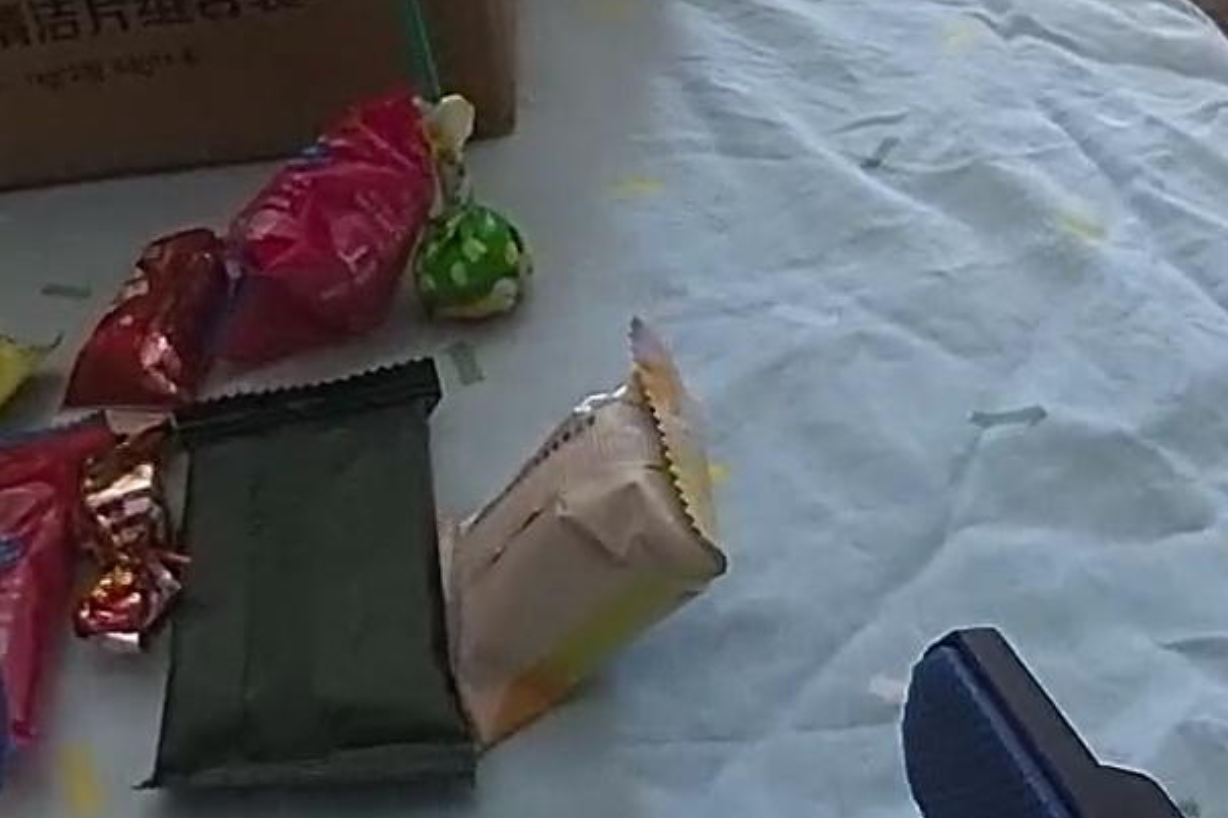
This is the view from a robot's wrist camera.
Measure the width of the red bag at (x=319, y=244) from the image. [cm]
3.5
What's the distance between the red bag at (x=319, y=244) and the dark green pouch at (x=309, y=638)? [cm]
8.5
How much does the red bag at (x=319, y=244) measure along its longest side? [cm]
6.1
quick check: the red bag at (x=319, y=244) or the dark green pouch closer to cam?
dark green pouch
